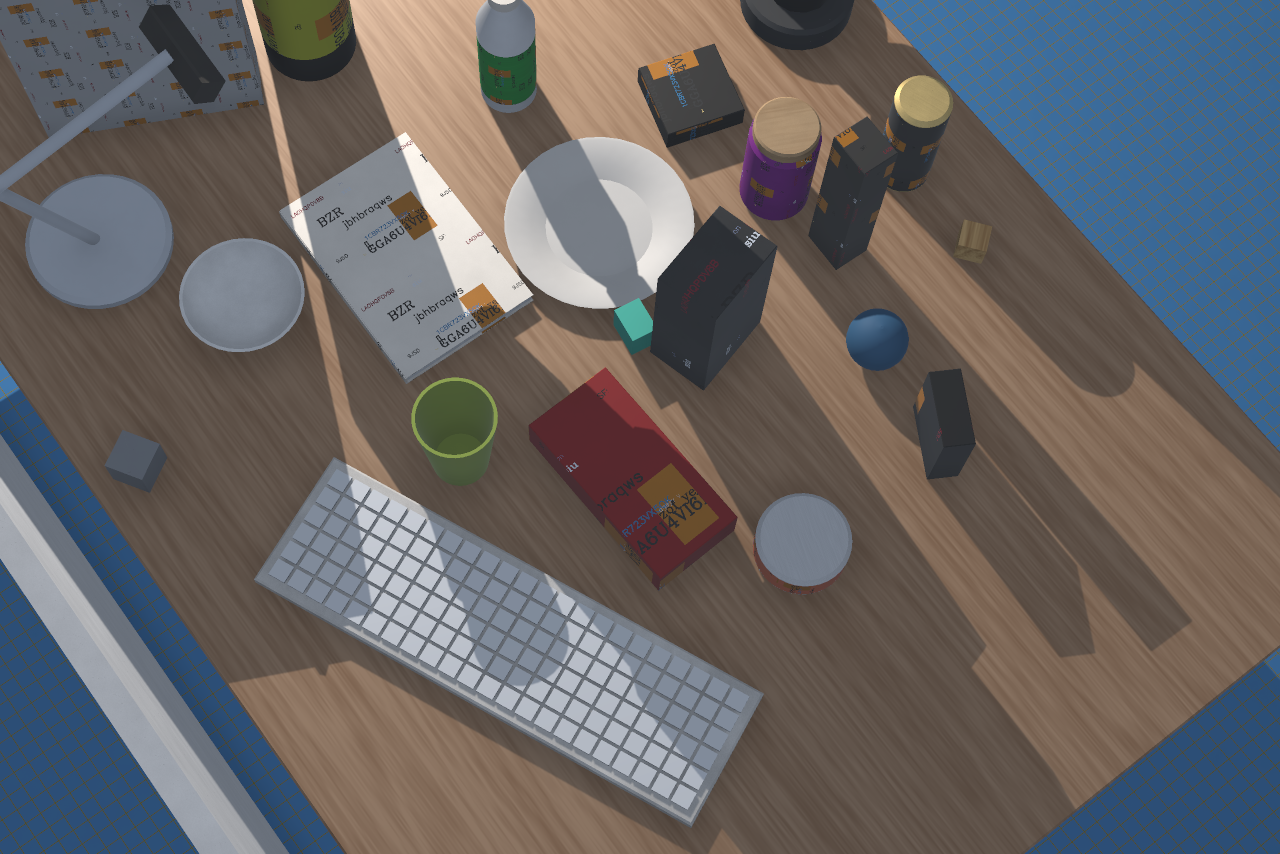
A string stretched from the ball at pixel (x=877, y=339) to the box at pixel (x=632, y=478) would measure 0.25 m.
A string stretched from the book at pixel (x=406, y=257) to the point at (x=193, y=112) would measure 0.26 m.
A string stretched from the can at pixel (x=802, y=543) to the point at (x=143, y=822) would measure 1.15 m.
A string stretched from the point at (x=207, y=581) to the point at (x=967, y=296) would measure 0.74 m.
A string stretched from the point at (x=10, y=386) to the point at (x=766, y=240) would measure 1.39 m.
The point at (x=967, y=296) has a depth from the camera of 1.88 m.
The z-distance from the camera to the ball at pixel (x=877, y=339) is 1.80 m.
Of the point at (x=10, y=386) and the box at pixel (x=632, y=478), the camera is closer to the box at pixel (x=632, y=478).
